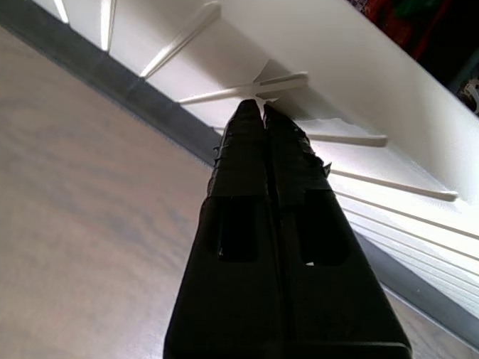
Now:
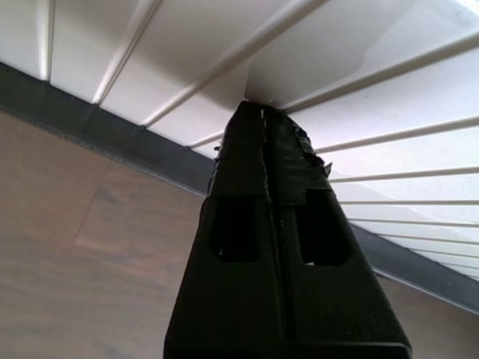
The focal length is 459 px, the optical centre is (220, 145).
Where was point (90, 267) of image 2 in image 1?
[155, 147]
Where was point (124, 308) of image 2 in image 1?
[177, 189]
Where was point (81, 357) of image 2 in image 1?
[134, 221]
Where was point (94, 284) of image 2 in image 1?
[156, 162]
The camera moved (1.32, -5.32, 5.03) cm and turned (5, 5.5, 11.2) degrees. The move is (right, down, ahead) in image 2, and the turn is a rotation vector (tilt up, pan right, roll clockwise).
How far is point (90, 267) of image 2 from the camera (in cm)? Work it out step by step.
Same point in image 1: (155, 147)
Lens distortion: small
Without the rotation = (155, 147) rotated by (-5, -5.5, -11.2) degrees = (115, 205)
Disparity in y = 205 − 267 = -62 px
Pixels from centre = 205 − 145 = 60 px
Depth = (focal length × move down − pixels from centre × move ahead) / disparity = (459 × (-5.32) − 60 × 5.03) / (-62) = (-2441.88 − 301.8) / (-62) = -2743.68 / (-62) = 44.3 cm
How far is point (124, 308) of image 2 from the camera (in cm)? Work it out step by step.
Same point in image 1: (177, 189)
Lens distortion: small
Without the rotation = (177, 189) rotated by (-5, -5.5, -11.2) degrees = (145, 243)
Disparity in y = 243 − 308 = -65 px
Pixels from centre = 243 − 145 = 98 px
Depth = (focal length × move down − pixels from centre × move ahead) / disparity = (459 × (-5.32) − 98 × 5.03) / (-65) = (-2441.88 − 492.94) / (-65) = -2934.82 / (-65) = 45.2 cm
